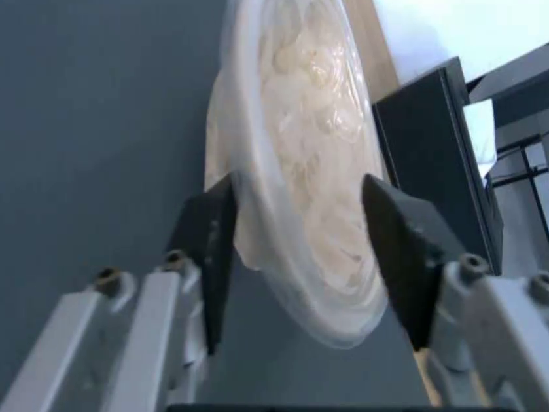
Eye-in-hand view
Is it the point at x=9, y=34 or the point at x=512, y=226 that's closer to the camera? point at x=9, y=34
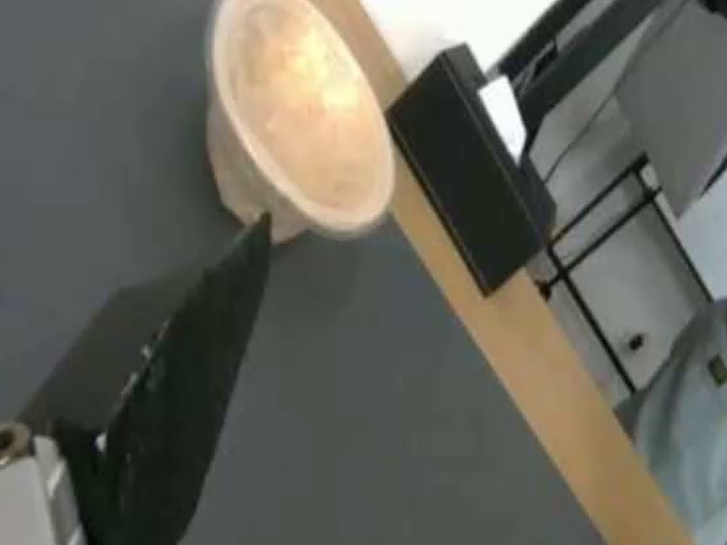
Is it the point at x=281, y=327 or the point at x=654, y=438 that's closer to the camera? point at x=281, y=327
